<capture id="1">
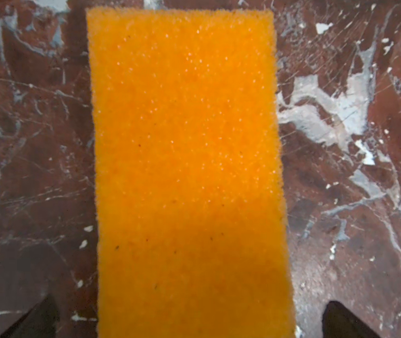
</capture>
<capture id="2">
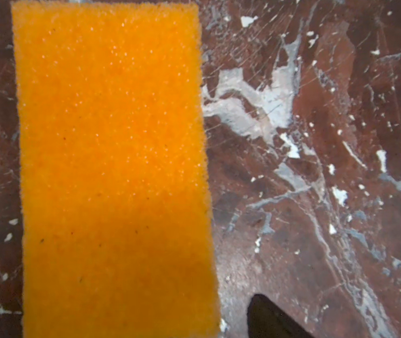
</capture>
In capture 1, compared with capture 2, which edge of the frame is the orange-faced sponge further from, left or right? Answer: left
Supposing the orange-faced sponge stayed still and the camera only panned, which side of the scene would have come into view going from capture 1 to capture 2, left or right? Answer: right
